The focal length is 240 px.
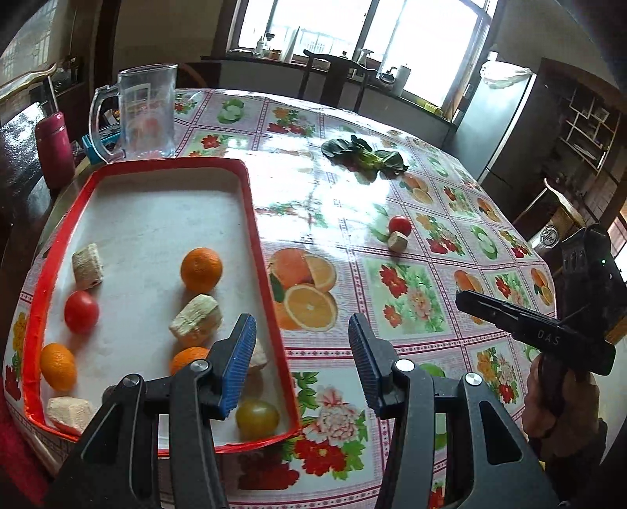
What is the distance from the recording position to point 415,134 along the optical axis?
1509 millimetres

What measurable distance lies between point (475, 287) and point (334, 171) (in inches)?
11.42

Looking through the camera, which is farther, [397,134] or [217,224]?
[397,134]

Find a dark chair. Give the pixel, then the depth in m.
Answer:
(333,78), 1.170 m

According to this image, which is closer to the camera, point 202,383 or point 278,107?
point 202,383

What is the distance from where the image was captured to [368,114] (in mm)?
1400

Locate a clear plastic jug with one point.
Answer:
(144, 111)

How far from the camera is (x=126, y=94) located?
181 millimetres

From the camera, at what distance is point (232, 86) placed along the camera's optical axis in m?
1.24

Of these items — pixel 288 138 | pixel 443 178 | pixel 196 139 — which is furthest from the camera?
pixel 443 178

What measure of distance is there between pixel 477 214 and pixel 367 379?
21.25 inches

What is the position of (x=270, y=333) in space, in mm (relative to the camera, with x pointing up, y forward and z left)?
(-55, 166, 22)

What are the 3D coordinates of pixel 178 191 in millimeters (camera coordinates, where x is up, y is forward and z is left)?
(78, 256, 148)

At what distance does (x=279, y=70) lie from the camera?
117.9 centimetres

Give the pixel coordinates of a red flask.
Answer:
(54, 148)

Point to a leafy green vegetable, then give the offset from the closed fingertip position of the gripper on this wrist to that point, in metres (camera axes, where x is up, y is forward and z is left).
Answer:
(364,155), offset (0.219, 0.269, -0.114)

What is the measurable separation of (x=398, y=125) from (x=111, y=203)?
5.878 feet

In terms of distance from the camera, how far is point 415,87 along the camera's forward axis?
134.0cm

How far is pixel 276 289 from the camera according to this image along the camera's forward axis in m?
0.21

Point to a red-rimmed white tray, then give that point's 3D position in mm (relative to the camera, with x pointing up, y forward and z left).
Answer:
(247, 205), at (55, 250, 58)

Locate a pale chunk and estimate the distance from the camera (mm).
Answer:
(397,241), 273 mm

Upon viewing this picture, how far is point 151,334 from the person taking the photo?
151mm

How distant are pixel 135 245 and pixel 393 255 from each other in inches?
11.35
